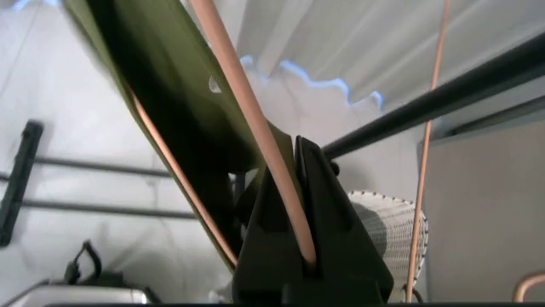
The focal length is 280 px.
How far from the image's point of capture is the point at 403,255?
2.638 ft

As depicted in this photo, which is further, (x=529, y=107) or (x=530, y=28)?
(x=529, y=107)

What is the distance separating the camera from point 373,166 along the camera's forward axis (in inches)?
51.62

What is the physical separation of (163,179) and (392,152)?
1.070 meters

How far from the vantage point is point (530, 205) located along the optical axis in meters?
0.961

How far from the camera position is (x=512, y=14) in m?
0.806

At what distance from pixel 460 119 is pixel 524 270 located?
711 millimetres

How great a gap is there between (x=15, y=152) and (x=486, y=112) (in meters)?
1.881

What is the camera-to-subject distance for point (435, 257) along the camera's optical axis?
1243mm

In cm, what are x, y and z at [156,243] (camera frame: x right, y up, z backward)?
(-40.4, -31.7, -96.3)

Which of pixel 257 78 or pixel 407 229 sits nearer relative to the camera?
pixel 407 229

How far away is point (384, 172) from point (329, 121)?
0.362 m

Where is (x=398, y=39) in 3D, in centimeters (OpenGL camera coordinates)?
(45.8, 40.9, -98.9)

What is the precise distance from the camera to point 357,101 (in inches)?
54.10

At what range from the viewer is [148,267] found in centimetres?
93.9

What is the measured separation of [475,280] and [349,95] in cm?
94.0

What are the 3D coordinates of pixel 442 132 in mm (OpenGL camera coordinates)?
(887, 107, -1421)

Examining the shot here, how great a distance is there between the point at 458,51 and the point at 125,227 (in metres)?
1.330

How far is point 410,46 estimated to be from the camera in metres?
0.997

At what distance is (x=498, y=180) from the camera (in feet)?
3.507
